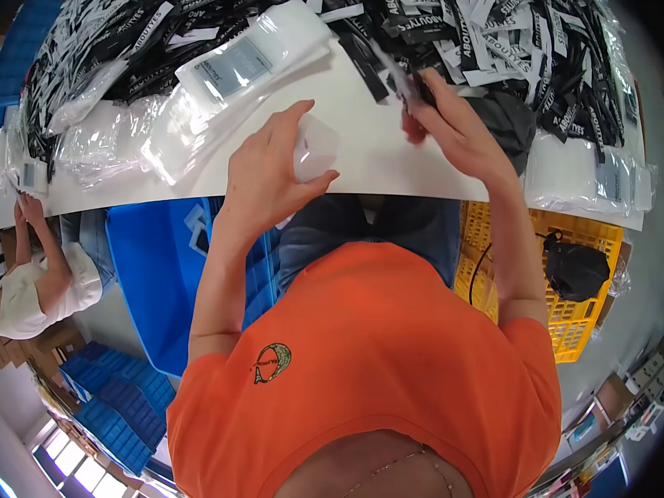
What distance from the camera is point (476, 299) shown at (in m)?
0.716

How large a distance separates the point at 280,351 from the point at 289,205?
0.145 metres

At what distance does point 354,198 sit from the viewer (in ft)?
1.868

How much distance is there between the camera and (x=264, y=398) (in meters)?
0.186

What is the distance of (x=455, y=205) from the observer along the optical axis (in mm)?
497

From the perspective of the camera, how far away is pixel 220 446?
150 mm

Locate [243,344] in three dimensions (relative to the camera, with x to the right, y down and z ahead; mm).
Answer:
(-96, 105, 253)

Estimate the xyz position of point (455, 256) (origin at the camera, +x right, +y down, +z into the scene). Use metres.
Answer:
(0.272, 0.016, 0.513)

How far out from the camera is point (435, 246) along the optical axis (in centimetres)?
47.2

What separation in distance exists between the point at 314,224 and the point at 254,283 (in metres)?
0.344

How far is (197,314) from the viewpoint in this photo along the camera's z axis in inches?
12.47

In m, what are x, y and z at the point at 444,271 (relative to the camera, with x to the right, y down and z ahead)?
(0.232, 0.047, 0.490)

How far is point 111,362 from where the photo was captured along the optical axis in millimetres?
1428

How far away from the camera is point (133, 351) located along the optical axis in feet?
5.177
